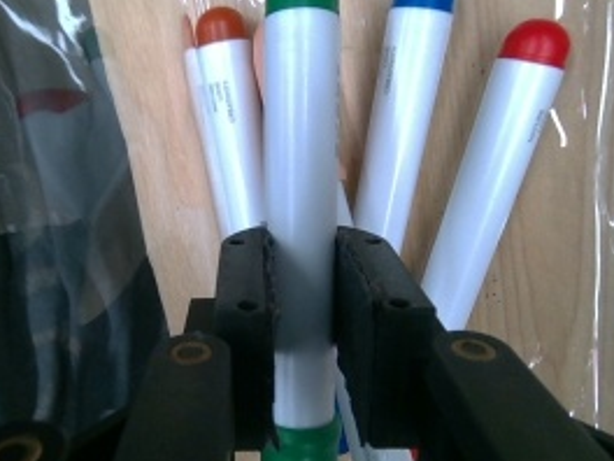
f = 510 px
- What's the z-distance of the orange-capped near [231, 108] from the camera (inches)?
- The distance between the lens and the orange-capped near [231, 108] is 5.2 in.
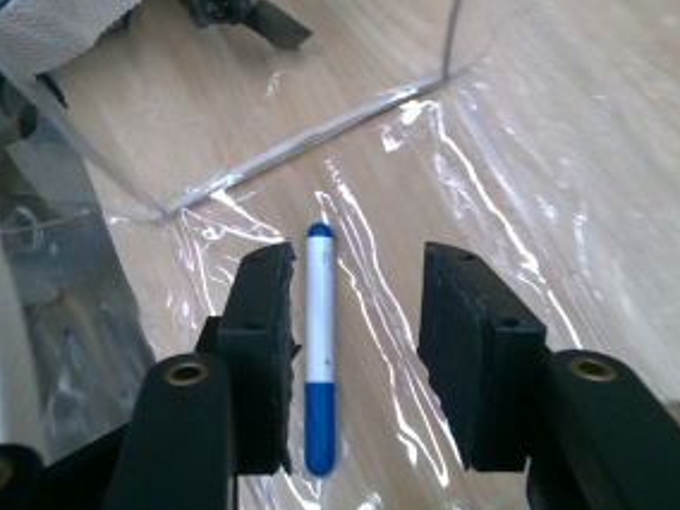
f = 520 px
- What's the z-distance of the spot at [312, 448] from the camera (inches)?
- The distance between the lens and the spot at [312, 448] is 10.6 in.
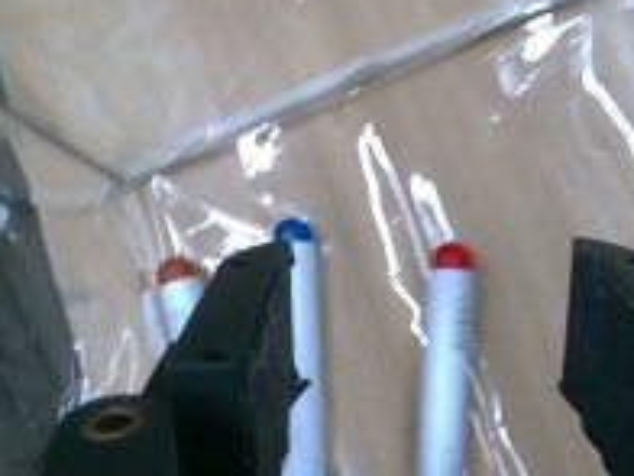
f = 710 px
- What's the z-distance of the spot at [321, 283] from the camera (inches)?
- The distance between the lens and the spot at [321, 283] is 10.1 in.
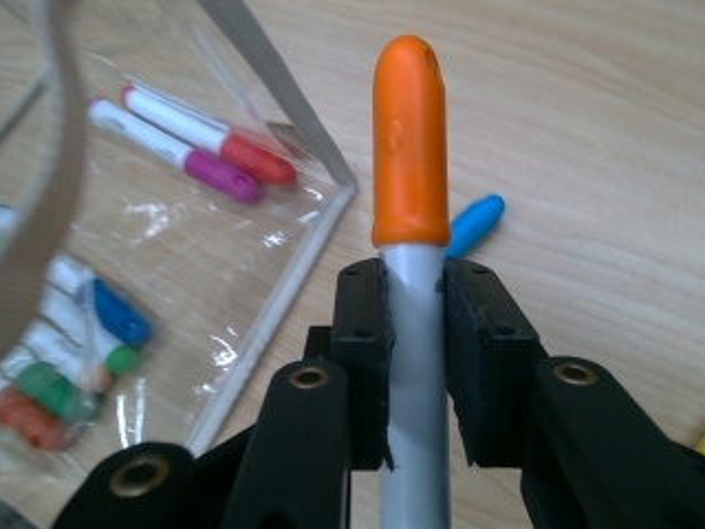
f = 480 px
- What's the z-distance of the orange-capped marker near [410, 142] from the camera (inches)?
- The distance between the lens and the orange-capped marker near [410, 142] is 4.0 in.
